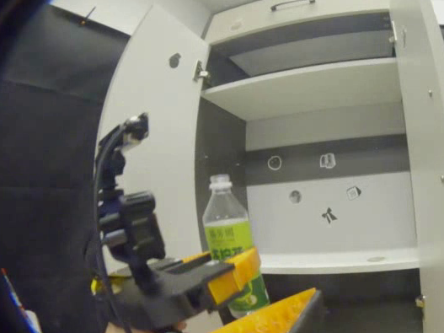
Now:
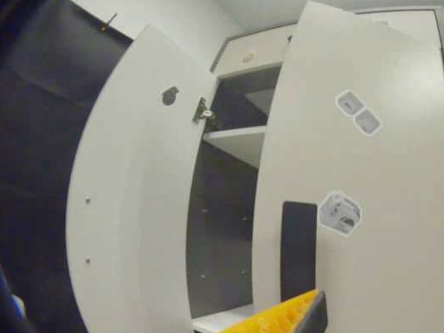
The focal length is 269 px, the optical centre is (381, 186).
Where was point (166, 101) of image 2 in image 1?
[172, 65]
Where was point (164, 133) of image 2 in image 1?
[172, 92]
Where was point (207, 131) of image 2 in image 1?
[204, 88]
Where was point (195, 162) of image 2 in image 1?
[197, 116]
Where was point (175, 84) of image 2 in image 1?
[178, 51]
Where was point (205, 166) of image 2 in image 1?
[204, 119]
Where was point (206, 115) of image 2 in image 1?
[203, 74]
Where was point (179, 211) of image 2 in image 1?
[187, 156]
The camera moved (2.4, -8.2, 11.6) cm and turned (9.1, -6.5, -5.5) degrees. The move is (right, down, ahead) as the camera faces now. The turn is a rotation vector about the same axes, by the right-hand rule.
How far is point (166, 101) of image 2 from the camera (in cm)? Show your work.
Same point in image 1: (172, 65)
Lens distortion: too large to triangulate
Estimated depth ≈ 32.7 cm
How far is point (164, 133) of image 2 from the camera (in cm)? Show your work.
Same point in image 1: (172, 92)
Lens distortion: too large to triangulate
Estimated depth ≈ 33.9 cm
